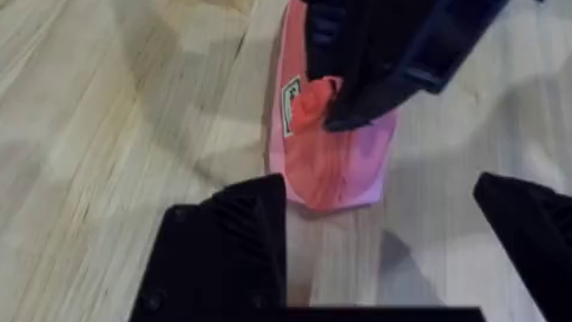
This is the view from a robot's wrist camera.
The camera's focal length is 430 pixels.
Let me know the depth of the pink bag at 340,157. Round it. From the viewpoint of this photo, the pink bag at 340,157 is 24 centimeters away.
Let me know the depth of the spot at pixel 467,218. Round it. From the viewpoint of this photo, the spot at pixel 467,218 is 32 centimeters away.
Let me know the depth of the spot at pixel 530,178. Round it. From the viewpoint of this photo, the spot at pixel 530,178 is 35 centimeters away.
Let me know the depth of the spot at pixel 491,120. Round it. From the viewpoint of this photo, the spot at pixel 491,120 is 37 centimeters away.
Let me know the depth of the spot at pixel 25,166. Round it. From the viewpoint of this photo, the spot at pixel 25,166 is 27 centimeters away.
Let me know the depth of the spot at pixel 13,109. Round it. From the viewpoint of this photo, the spot at pixel 13,109 is 28 centimeters away.
